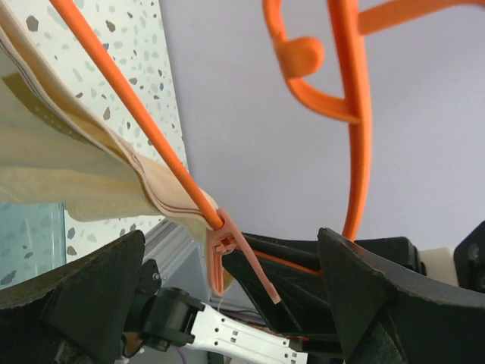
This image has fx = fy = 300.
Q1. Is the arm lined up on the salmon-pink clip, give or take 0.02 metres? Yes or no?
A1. No.

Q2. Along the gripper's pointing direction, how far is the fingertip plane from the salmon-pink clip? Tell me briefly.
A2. Roughly 0.021 metres.

